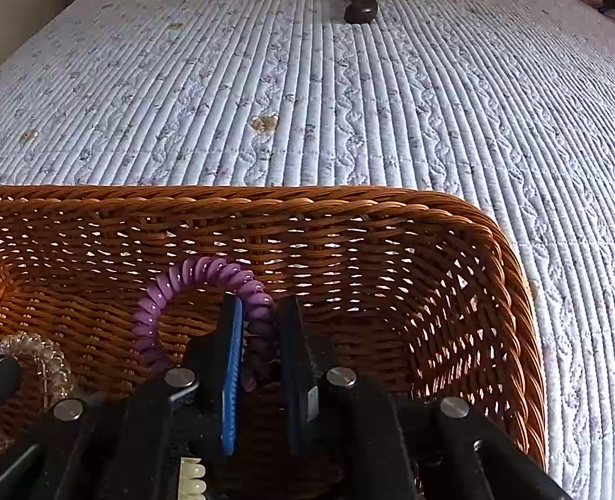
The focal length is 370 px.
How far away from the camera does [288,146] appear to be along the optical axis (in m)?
0.242

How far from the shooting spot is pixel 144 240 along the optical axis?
0.145m

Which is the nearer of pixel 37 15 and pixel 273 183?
pixel 273 183

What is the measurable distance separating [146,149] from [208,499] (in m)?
0.227

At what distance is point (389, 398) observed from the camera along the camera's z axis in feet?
0.253

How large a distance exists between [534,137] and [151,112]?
32.2 centimetres

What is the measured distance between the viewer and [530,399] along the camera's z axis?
0.320ft

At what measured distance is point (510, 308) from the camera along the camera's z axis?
11.5 cm

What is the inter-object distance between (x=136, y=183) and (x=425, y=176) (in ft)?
0.627

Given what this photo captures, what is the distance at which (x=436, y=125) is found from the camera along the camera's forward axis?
0.848ft

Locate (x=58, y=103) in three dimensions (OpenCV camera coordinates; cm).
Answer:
(-24.0, -13.9, 27.7)

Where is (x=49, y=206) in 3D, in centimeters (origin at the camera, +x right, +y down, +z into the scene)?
(-11.5, -1.7, 13.6)

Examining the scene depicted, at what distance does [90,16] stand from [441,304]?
1.930 feet

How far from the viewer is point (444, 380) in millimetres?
138

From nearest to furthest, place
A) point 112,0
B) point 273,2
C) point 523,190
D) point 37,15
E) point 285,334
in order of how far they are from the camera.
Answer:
1. point 285,334
2. point 523,190
3. point 273,2
4. point 112,0
5. point 37,15

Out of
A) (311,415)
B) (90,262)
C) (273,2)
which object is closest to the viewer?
(311,415)

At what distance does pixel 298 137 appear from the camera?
24.6 cm

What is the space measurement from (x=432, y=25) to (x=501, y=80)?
123 millimetres

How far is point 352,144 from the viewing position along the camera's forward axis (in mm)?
244

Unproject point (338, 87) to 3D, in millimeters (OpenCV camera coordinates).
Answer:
(28, -132, 282)

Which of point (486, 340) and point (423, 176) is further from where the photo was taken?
point (423, 176)

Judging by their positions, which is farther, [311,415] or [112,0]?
[112,0]

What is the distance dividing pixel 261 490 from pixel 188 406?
8.3cm
